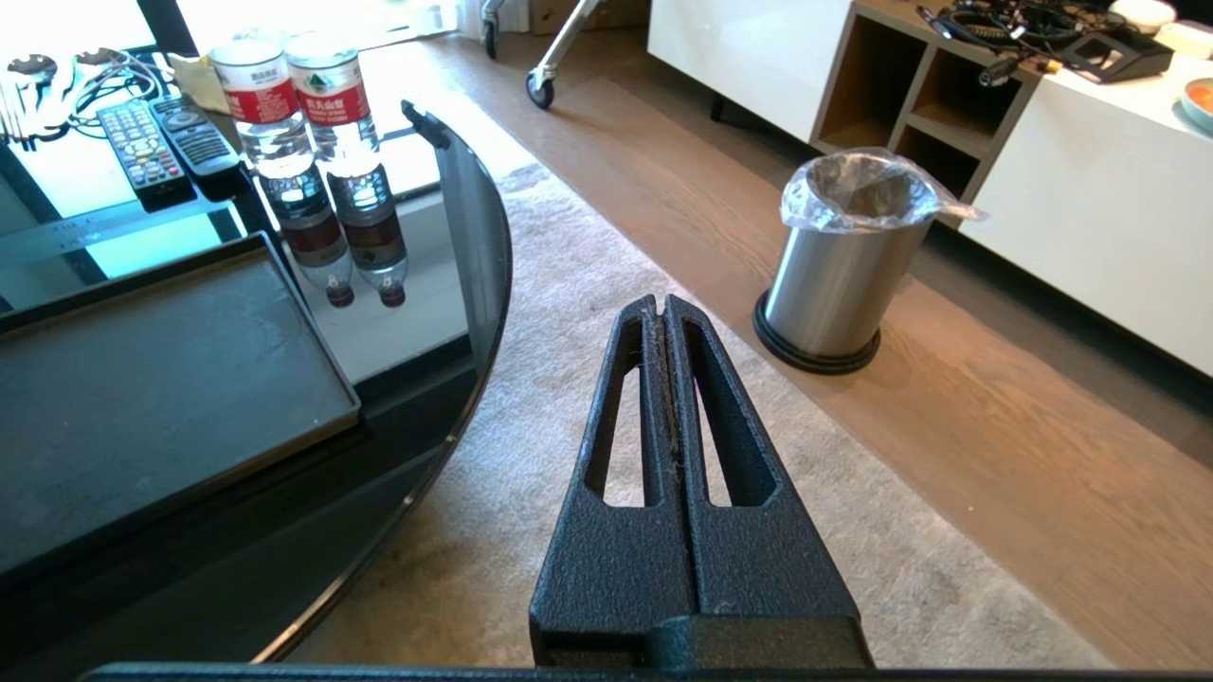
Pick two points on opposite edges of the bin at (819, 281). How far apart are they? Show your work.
Real size ≈ 37.9 cm
Endpoints: (767, 347), (913, 164)
Size in pixels = √((913 - 767)² + (347 - 164)²) = 234 px
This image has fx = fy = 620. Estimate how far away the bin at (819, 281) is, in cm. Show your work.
Depth = focal length · real size / size in pixels = 620 · 37.9 / 234 = 100.4 cm
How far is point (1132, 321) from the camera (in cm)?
102.3
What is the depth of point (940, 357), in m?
1.129
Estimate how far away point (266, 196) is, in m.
0.640
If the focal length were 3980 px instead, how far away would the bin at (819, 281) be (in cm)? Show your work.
Depth = focal length · real size / size in pixels = 3980 · 37.9 / 234 = 644.6 cm
